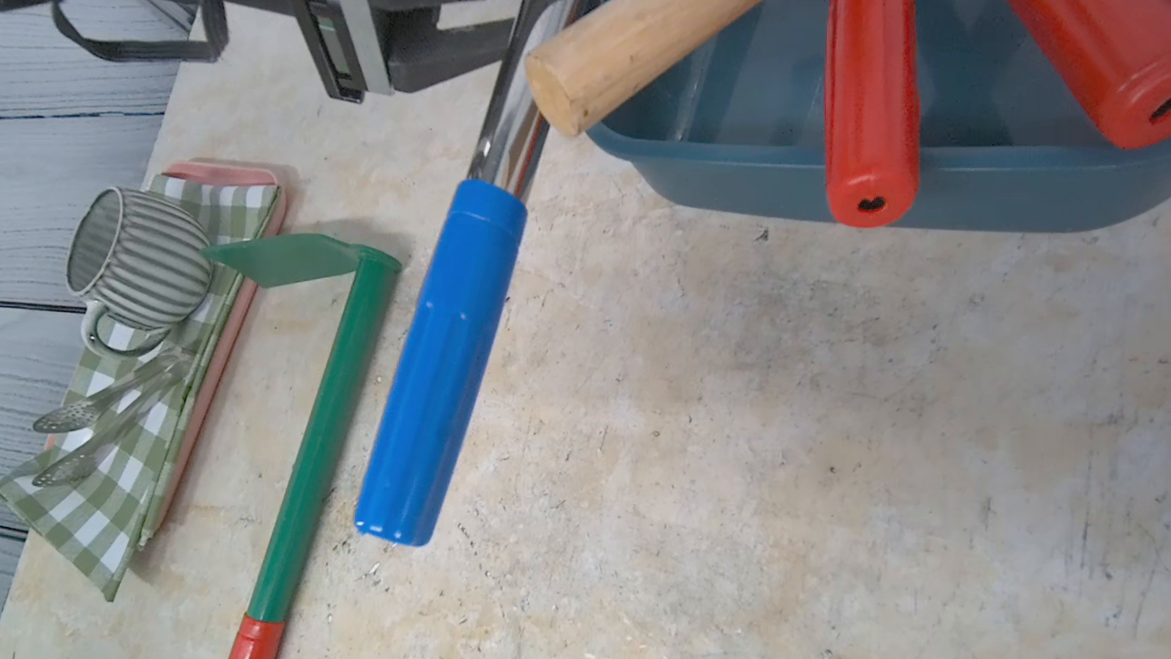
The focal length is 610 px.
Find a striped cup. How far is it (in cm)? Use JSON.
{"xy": [136, 258], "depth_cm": 46.8}
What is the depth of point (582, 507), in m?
0.308
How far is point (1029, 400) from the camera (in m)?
0.227
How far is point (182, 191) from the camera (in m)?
0.569
